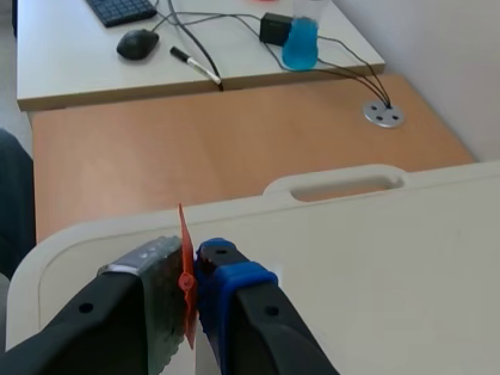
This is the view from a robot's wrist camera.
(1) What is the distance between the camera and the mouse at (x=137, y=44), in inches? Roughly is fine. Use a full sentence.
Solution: Relative to the camera, the mouse at (x=137, y=44) sits at a depth of 34 in.
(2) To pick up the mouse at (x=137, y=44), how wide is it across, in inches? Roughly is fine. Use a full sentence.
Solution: In reality, the mouse at (x=137, y=44) is 2 in wide.
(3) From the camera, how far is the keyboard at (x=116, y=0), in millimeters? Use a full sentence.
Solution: Seen from the camera, the keyboard at (x=116, y=0) lies at a depth of 976 mm.
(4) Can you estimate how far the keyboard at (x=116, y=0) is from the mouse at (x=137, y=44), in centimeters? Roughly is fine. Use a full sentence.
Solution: The segment joining the mouse at (x=137, y=44) and the keyboard at (x=116, y=0) has a length of 20 cm.
